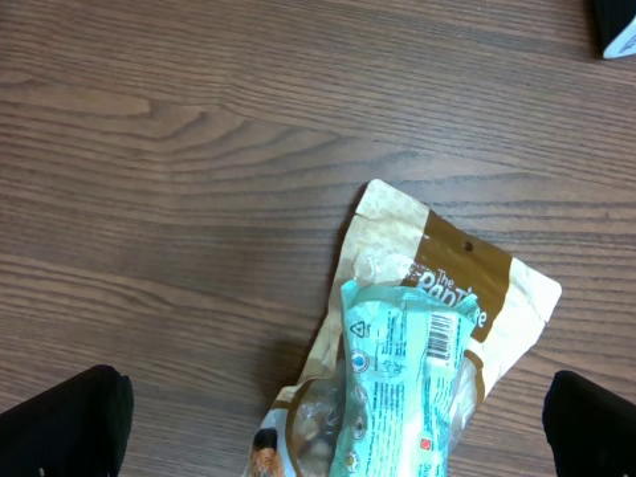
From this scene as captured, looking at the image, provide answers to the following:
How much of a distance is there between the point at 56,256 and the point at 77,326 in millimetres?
51

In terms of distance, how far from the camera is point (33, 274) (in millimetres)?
304

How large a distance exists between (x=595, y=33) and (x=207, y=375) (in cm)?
36.0

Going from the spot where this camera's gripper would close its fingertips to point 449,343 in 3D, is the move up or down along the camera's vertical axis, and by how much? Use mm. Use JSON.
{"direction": "down", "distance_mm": 25}

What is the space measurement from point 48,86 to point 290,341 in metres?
0.244

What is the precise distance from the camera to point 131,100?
0.986 ft

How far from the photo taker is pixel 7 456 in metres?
0.064

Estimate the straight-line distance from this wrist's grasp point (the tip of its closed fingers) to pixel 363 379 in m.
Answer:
0.150

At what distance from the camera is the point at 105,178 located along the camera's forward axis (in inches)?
11.87

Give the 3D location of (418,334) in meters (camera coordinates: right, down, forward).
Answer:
(0.056, 0.054, 0.240)

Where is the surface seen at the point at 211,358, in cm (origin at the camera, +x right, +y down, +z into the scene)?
(-7.4, 8.3, 30.0)

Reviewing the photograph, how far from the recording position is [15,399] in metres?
0.305

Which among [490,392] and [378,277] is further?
[490,392]

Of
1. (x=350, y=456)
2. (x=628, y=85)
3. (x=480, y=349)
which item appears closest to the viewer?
(x=350, y=456)

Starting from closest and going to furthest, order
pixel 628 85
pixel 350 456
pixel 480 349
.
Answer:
pixel 350 456
pixel 480 349
pixel 628 85

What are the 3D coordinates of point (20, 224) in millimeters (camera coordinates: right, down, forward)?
(-207, -10, 304)

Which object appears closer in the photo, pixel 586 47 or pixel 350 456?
pixel 350 456

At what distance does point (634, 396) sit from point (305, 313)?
237 mm

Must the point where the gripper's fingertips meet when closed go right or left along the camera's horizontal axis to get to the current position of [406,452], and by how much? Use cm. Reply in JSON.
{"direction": "right", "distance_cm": 4.6}

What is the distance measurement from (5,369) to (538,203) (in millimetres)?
389

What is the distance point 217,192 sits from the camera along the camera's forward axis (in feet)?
0.981

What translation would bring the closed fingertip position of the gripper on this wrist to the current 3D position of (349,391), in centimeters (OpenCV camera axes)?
(1.6, 5.2, 14.6)

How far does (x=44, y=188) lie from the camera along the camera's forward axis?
11.92 inches

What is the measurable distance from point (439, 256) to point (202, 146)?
0.575ft

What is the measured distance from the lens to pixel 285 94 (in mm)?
297

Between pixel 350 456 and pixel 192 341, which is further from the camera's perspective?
pixel 192 341

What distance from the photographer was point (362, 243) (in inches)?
10.32
